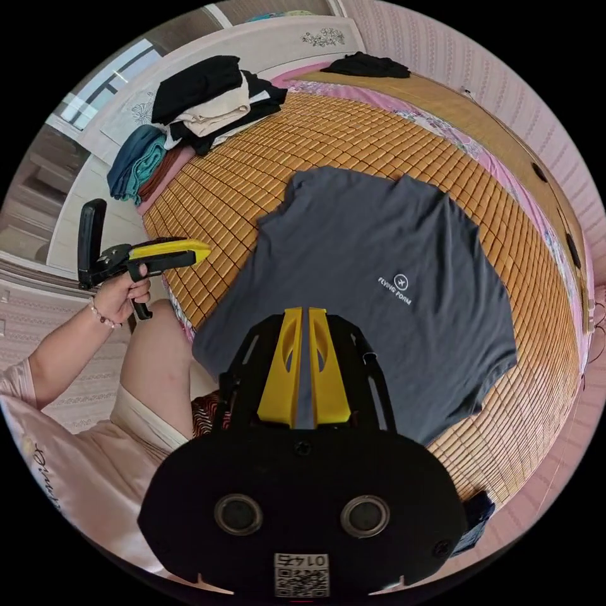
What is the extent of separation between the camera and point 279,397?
0.209 feet

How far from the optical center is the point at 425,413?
20.5 centimetres

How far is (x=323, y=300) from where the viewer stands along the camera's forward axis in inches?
10.31

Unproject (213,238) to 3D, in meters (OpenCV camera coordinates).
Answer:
(-0.187, -0.144, 0.322)

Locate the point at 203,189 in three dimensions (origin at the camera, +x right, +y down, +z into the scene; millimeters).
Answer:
(-261, -310, 355)

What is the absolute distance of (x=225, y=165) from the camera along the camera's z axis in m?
0.355

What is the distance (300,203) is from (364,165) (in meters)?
0.165

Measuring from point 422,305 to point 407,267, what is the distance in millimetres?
63

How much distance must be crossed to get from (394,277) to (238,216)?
308 millimetres

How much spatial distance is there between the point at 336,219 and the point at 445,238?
0.194 metres

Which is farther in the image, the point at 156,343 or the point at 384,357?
the point at 156,343

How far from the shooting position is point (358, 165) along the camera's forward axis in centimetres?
28.0

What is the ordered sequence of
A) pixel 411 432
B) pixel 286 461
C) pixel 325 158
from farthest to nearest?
pixel 325 158 > pixel 411 432 > pixel 286 461

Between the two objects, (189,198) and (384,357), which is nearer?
(384,357)

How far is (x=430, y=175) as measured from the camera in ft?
0.815

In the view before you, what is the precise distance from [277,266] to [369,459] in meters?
0.277

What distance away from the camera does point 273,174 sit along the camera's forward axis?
12.40 inches

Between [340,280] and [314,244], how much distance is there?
2.92 inches

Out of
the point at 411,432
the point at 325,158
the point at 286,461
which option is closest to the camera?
the point at 286,461

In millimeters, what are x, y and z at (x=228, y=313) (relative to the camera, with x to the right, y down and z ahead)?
(-131, 9, 293)

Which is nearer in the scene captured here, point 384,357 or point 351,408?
point 351,408

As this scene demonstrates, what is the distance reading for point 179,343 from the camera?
0.339 m

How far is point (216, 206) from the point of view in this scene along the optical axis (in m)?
0.334
